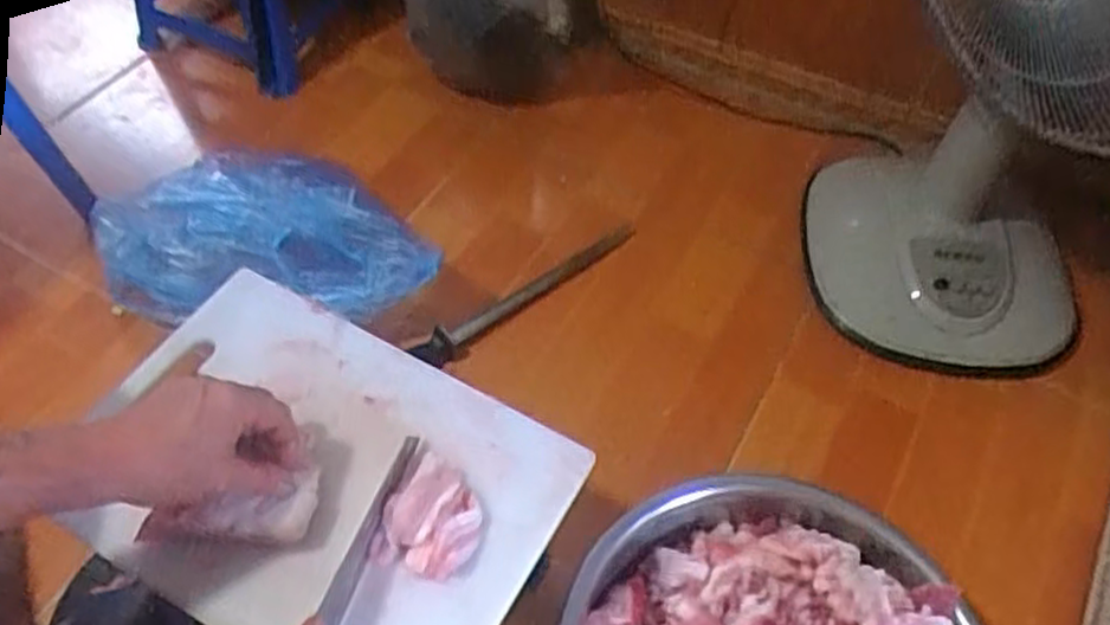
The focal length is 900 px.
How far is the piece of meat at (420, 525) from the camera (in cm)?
62.5
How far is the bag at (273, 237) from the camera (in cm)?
104.5
